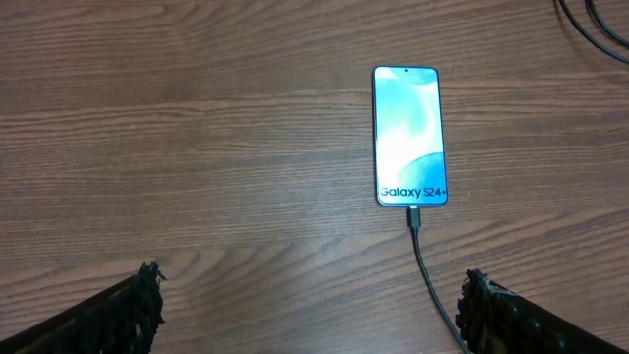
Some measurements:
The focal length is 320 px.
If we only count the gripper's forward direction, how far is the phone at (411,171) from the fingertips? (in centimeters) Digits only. 23.7
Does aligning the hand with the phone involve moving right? Yep
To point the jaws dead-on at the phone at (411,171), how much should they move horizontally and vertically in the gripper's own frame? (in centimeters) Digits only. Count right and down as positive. [10.2, 7.1]
